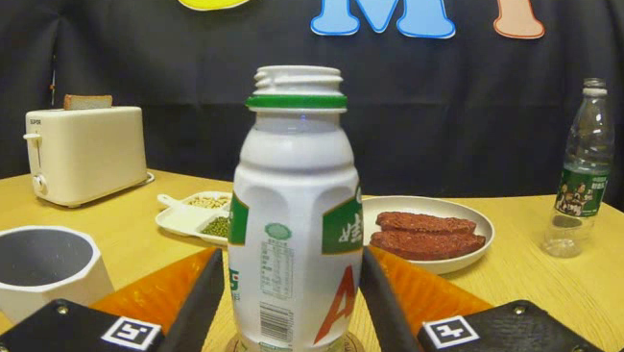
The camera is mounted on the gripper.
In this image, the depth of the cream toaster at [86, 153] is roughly 362 mm.
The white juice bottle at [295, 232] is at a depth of 104 mm.
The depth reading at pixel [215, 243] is 315 mm.
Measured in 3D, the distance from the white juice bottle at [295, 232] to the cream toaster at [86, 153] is 406 mm.
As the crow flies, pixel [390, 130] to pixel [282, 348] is 595 mm.
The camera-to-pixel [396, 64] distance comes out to 608 mm.
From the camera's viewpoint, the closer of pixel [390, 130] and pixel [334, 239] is pixel [334, 239].
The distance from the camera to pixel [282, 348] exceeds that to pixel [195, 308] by 20 mm.
